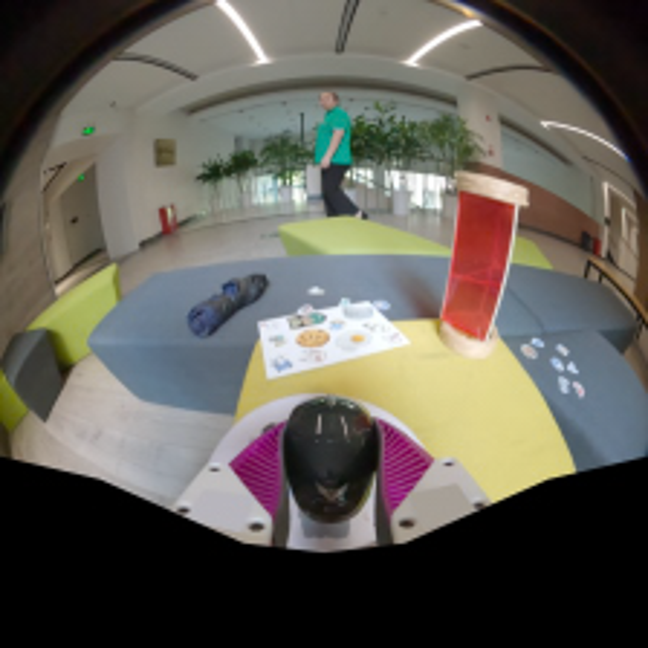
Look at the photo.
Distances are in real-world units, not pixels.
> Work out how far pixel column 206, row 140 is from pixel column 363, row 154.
Best guess: 466.7 cm.
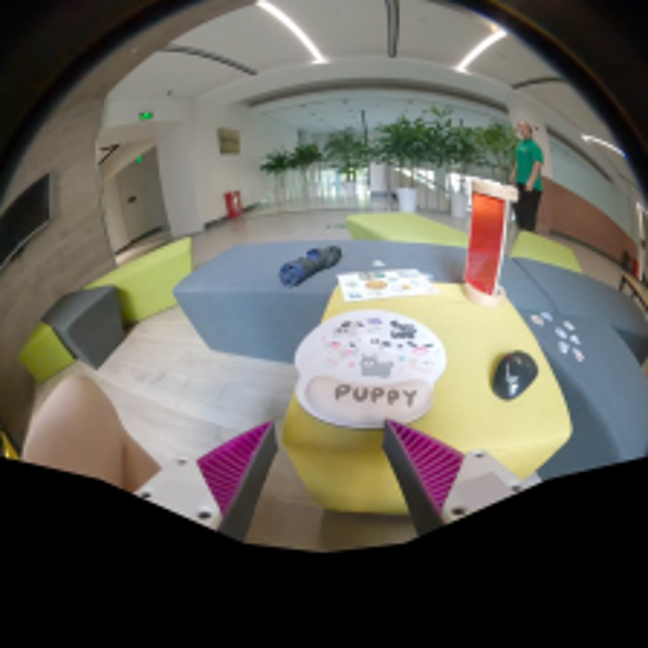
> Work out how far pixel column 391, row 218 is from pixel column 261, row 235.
Best guess: 215.0 cm.
